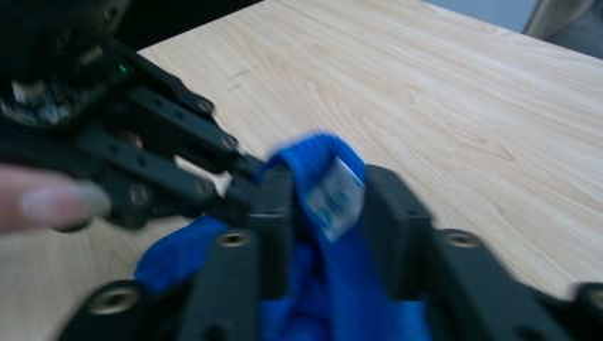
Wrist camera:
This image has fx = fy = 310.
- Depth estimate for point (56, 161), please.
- 97 mm
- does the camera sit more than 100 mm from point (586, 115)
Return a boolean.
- true
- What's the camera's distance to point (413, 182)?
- 239 mm
